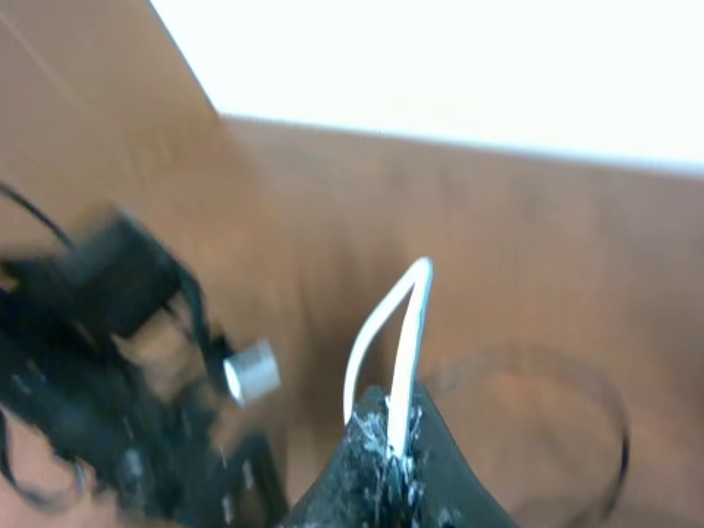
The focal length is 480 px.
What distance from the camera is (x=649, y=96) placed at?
493 mm

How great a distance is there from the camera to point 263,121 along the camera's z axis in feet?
2.986

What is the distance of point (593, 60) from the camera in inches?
19.72

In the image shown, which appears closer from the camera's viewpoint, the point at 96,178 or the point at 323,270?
the point at 323,270

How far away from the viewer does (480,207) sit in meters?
0.583

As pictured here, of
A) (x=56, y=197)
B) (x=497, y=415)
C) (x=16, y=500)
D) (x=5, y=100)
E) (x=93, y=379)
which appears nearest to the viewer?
(x=93, y=379)

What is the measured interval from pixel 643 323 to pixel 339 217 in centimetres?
38.8

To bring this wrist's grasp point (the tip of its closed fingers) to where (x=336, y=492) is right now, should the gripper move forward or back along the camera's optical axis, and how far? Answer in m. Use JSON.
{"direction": "back", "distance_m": 0.034}

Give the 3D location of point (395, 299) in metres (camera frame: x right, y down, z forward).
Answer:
(0.049, 0.040, 0.525)

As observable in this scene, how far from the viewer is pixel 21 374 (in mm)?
248

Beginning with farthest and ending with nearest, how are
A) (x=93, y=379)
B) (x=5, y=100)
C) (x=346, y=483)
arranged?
(x=5, y=100), (x=93, y=379), (x=346, y=483)

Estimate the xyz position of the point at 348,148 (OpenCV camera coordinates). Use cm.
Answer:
(-0.5, -18.4, 76.1)

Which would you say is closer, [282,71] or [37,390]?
[37,390]

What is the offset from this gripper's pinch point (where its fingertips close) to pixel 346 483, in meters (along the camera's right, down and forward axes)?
(-0.006, -0.006, -0.033)

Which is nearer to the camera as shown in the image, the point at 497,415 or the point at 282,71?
the point at 497,415

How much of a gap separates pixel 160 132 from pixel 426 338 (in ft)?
2.336

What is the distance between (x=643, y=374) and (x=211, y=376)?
0.355 metres

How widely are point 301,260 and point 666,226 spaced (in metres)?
0.424

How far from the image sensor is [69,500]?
508 millimetres

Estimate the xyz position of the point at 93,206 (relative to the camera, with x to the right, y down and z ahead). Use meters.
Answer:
(-0.468, -0.105, 0.888)

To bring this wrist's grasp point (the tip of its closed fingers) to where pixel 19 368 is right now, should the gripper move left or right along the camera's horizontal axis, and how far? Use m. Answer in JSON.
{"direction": "left", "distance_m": 0.171}

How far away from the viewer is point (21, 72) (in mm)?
749

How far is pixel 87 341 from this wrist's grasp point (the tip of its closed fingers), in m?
0.239

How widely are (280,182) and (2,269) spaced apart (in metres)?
0.517

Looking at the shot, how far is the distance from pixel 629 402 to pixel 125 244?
39.8 centimetres

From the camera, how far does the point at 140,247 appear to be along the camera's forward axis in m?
0.281

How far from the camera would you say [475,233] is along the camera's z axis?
0.559 meters
